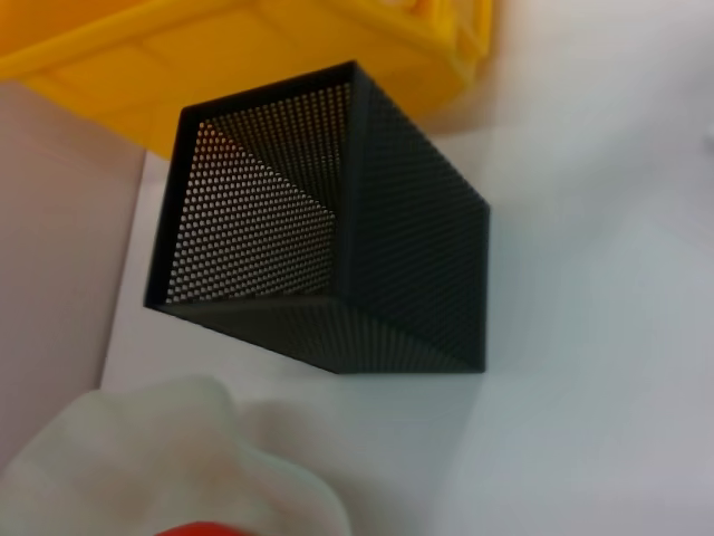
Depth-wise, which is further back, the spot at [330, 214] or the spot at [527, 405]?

The spot at [330, 214].

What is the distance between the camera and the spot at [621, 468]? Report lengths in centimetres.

22.4 cm.

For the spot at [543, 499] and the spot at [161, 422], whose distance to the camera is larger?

The spot at [161, 422].

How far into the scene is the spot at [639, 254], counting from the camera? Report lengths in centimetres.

24.4 cm.

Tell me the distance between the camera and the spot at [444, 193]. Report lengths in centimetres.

24.1 cm.

